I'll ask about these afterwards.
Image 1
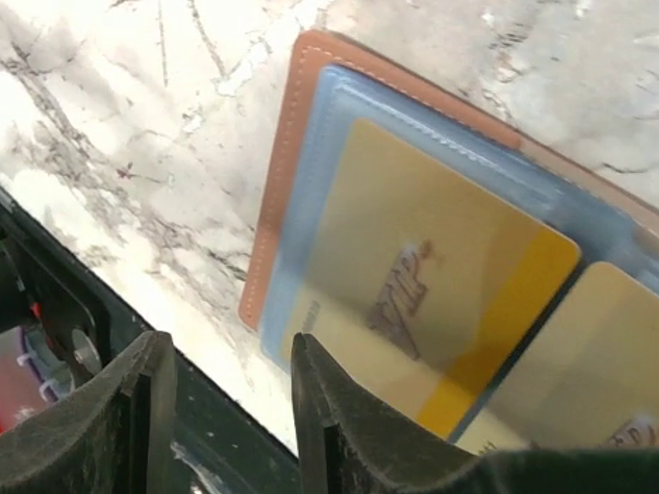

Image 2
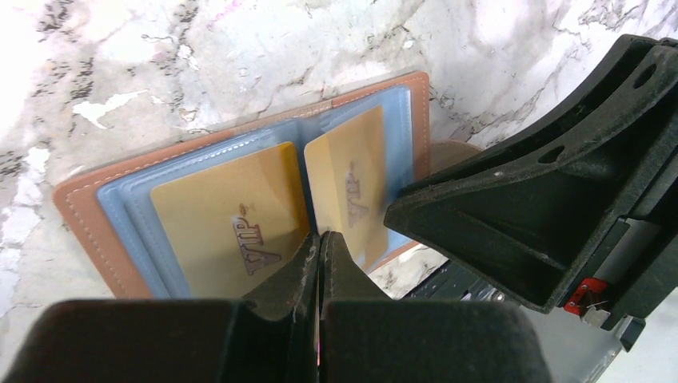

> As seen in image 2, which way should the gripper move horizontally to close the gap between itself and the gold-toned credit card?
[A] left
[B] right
A
